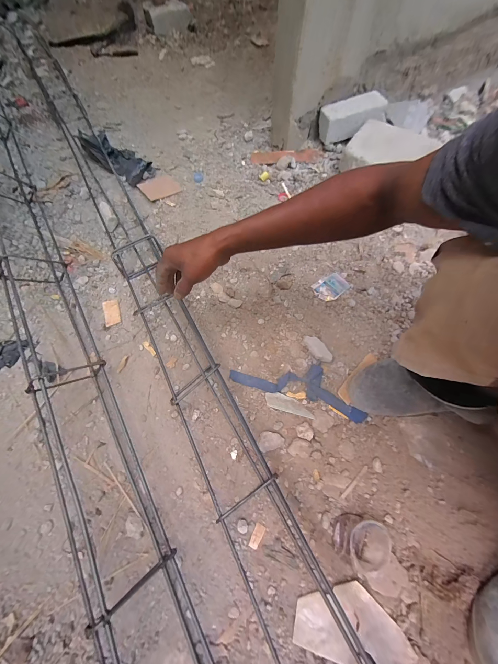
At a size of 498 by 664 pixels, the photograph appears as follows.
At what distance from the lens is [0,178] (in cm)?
73.9

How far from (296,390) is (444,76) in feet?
3.846

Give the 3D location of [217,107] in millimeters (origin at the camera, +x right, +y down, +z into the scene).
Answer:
(-124, -885, 1003)

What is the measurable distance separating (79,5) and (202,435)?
2.231 metres

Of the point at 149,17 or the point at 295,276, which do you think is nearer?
the point at 295,276

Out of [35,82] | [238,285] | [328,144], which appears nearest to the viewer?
[238,285]

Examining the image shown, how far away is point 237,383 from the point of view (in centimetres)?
54.1

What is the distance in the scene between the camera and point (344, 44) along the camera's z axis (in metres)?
0.644

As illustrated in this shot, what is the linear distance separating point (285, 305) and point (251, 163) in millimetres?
554

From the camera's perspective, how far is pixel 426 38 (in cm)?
72.7

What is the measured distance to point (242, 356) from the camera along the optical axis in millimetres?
569

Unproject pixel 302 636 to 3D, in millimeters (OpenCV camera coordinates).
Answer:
(78, 443, 370)

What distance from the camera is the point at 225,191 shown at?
2.629 ft

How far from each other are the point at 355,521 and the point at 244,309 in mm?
462

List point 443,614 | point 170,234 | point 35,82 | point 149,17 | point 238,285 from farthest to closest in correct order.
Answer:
point 149,17 → point 35,82 → point 170,234 → point 238,285 → point 443,614

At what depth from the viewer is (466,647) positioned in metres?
0.355

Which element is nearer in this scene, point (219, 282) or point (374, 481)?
point (374, 481)

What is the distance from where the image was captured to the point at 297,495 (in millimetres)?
452

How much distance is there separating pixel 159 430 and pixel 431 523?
505 millimetres

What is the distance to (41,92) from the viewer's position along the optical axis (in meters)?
0.999

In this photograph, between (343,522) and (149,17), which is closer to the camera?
(343,522)

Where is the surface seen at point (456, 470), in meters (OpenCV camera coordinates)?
(0.370, 0.247, 0.454)

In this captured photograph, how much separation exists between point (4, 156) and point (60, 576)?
1113 millimetres
